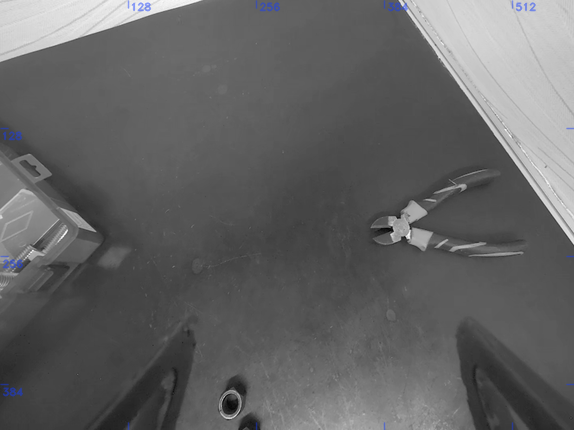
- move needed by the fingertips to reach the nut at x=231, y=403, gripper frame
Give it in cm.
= left by 8.6; down by 20.0; forward by 7.8
